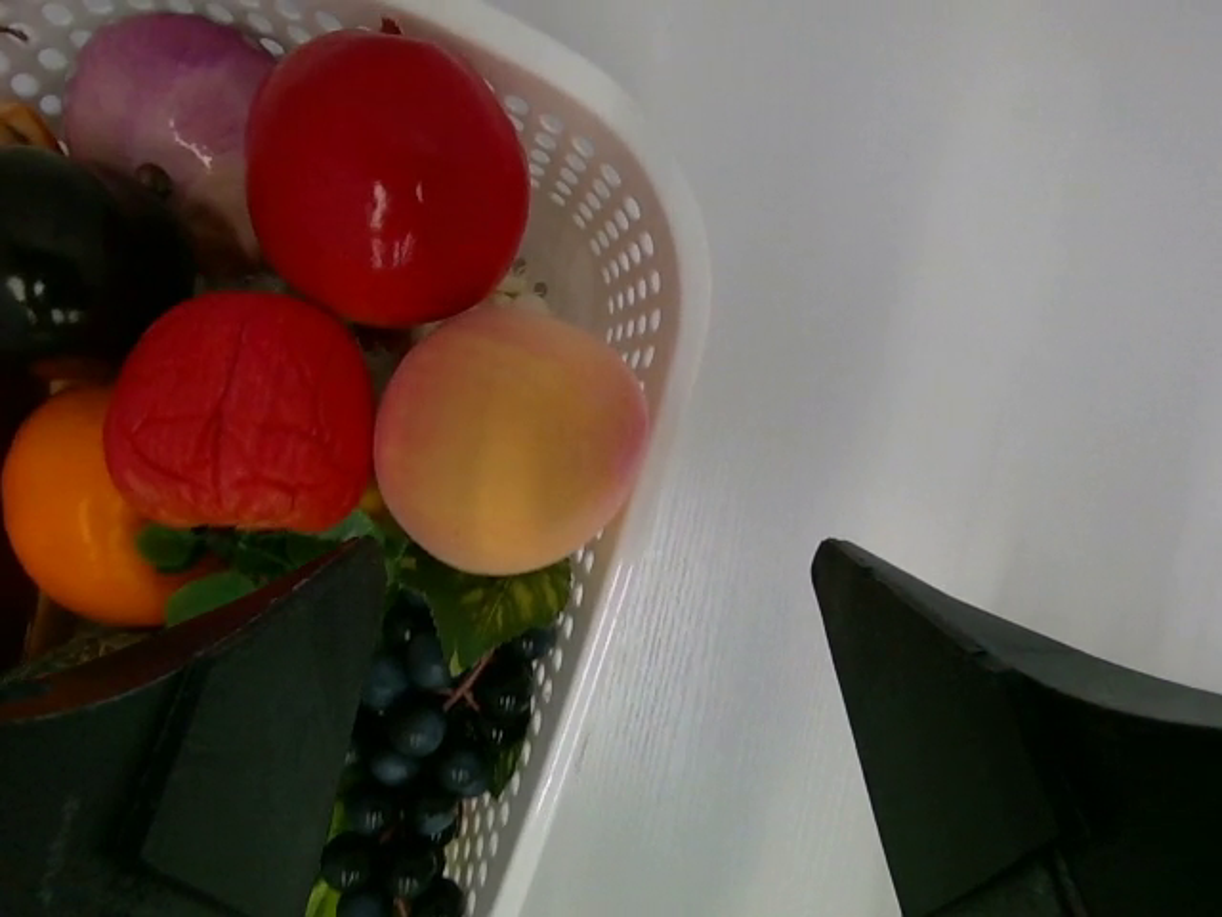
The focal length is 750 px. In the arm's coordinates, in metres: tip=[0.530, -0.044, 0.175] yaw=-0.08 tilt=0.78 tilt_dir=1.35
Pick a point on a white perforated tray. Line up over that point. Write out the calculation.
White perforated tray: pixel (617, 249)
Where the gripper would land: (579, 518)
Gap right in the picture ≈ 0.018 m
Gap up in the picture ≈ 0.084 m
Picture right, in the arm's axes = (cos(yaw), sin(yaw)) = (cos(-0.08), sin(-0.08)) = (0.997, -0.080)
Picture up, in the arm's axes = (-sin(yaw), cos(yaw)) = (0.080, 0.997)
Move = gap right × picture right + gap up × picture up = 0.018 × (0.997, -0.080) + 0.084 × (0.080, 0.997) = (0.025, 0.082) m
Goal = tip + move = (0.530, -0.044) + (0.025, 0.082) = (0.555, 0.038) m
Distance to move = √(0.025² + 0.082²) = 0.086 m
Lined up before the move (within 0.02 m)? 0.086 ≥ 0.02, so no
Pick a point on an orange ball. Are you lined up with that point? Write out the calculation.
Orange ball: pixel (69, 526)
Where the gripper would land: (579, 518)
Gap right in the picture ≈ -0.145 m
Gap up in the picture ≈ -0.007 m
Picture right, in the arm's axes = (cos(yaw), sin(yaw)) = (cos(-0.08), sin(-0.08)) = (0.997, -0.080)
Picture up, in the arm's axes = (-sin(yaw), cos(yaw)) = (0.080, 0.997)
Move = gap right × picture right + gap up × picture up = -0.145 × (0.997, -0.080) + (-0.007) × (0.080, 0.997) = (-0.145, 0.005) m
Goal = tip + move = (0.530, -0.044) + (-0.145, 0.005) = (0.385, -0.039) m
Distance to move = √((-0.145)² + 0.005²) = 0.145 m
Lined up (within 0.02 m)? 0.145 ≥ 0.02, so no
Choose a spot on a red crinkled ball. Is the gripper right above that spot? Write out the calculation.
Red crinkled ball: pixel (239, 419)
Where the gripper would land: (579, 518)
Gap right in the picture ≈ -0.083 m
Gap up in the picture ≈ 0.026 m
Picture right, in the arm's axes = (cos(yaw), sin(yaw)) = (cos(-0.08), sin(-0.08)) = (0.997, -0.080)
Picture up, in the arm's axes = (-sin(yaw), cos(yaw)) = (0.080, 0.997)
Move = gap right × picture right + gap up × picture up = -0.083 × (0.997, -0.080) + 0.026 × (0.080, 0.997) = (-0.081, 0.033) m
Goal = tip + move = (0.530, -0.044) + (-0.081, 0.033) = (0.449, -0.011) m
Distance to move = √((-0.081)² + 0.033²) = 0.087 m
Lined up (within 0.02 m)? 0.087 ≥ 0.02, so no
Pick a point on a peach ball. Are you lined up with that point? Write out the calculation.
Peach ball: pixel (510, 438)
Where the gripper would land: (579, 518)
Gap right in the picture ≈ -0.019 m
Gap up in the picture ≈ 0.022 m
Picture right, in the arm's axes = (cos(yaw), sin(yaw)) = (cos(-0.08), sin(-0.08)) = (0.997, -0.080)
Picture up, in the arm's axes = (-sin(yaw), cos(yaw)) = (0.080, 0.997)
Move = gap right × picture right + gap up × picture up = -0.019 × (0.997, -0.080) + 0.022 × (0.080, 0.997) = (-0.017, 0.023) m
Goal = tip + move = (0.530, -0.044) + (-0.017, 0.023) = (0.513, -0.021) m
Distance to move = √((-0.017)² + 0.023²) = 0.029 m
Lined up (within 0.02 m)? 0.029 ≥ 0.02, so no
